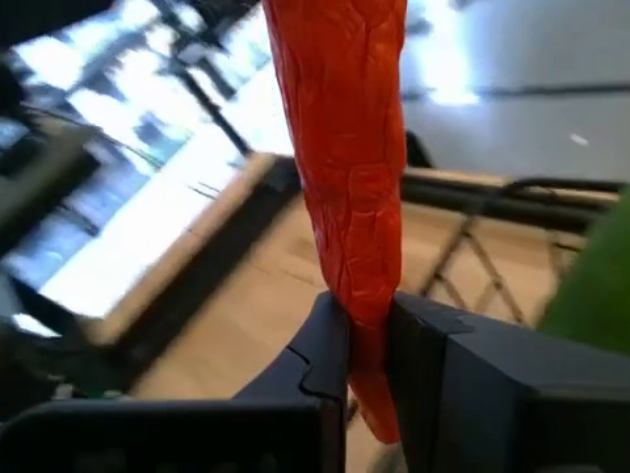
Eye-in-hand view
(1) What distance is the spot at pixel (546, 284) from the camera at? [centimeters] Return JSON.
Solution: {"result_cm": 28.4}
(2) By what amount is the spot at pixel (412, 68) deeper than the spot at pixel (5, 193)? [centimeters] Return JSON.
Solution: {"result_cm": 178.9}
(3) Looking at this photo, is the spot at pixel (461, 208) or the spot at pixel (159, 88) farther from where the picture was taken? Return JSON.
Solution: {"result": "spot at pixel (159, 88)"}
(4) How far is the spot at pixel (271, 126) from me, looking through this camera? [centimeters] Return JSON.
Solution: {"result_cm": 292.7}
